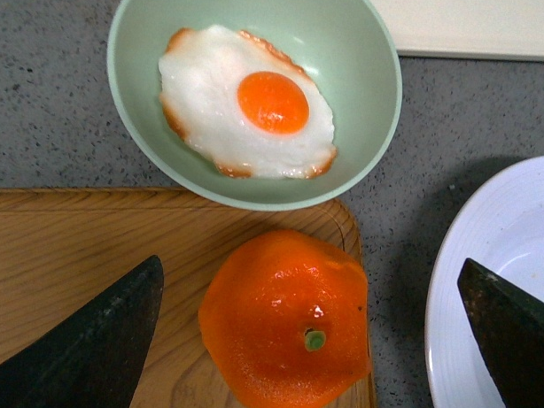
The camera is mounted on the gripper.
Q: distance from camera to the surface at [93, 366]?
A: 0.069 meters
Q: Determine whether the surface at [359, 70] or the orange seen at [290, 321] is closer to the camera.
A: The orange seen at [290, 321]
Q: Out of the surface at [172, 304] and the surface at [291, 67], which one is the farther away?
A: The surface at [291, 67]
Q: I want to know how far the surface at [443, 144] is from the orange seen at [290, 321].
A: 0.180 meters
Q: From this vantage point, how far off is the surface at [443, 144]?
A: 0.240 meters
